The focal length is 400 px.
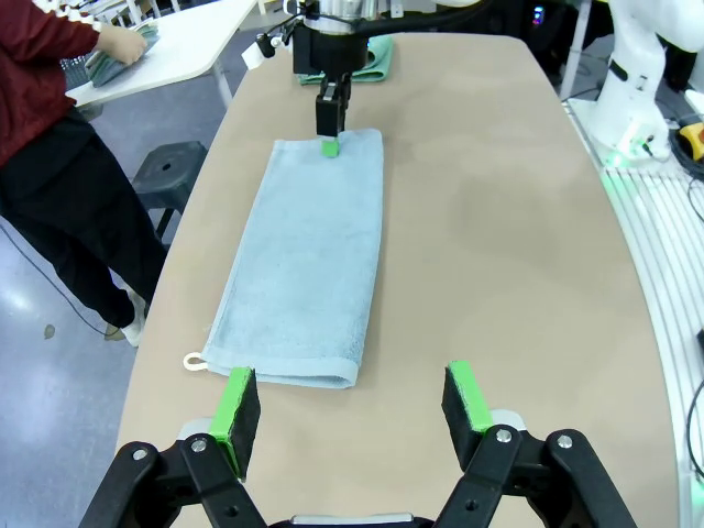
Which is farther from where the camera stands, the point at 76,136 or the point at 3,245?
the point at 3,245

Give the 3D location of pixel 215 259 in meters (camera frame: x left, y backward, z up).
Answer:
(0.168, -0.482, 0.017)

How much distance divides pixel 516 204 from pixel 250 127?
1.434 feet

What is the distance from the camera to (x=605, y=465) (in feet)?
0.974

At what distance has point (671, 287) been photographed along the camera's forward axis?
528 millimetres

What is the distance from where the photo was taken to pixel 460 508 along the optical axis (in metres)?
0.072

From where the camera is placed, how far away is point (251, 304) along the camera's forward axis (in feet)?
1.431

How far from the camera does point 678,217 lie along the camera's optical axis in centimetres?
60.2

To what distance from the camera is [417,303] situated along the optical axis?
0.418 metres

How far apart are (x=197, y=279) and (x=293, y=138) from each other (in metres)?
0.271

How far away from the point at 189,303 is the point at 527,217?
0.427 meters

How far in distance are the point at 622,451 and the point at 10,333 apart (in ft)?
7.870

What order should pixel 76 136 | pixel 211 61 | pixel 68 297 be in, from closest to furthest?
pixel 76 136 → pixel 211 61 → pixel 68 297

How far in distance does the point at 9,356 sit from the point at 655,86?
2.618 metres

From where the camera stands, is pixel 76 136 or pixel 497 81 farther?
pixel 76 136

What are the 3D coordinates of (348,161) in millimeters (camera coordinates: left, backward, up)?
(2, -546, 156)

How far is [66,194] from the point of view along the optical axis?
2.387 ft

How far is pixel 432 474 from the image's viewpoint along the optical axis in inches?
12.67

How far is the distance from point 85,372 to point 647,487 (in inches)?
71.12

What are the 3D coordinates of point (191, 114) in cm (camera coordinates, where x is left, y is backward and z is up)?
(99.7, -226.6, 99.8)

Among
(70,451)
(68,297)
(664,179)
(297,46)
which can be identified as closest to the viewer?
(297,46)

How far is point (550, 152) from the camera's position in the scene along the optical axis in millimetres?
523

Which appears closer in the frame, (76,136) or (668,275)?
(668,275)
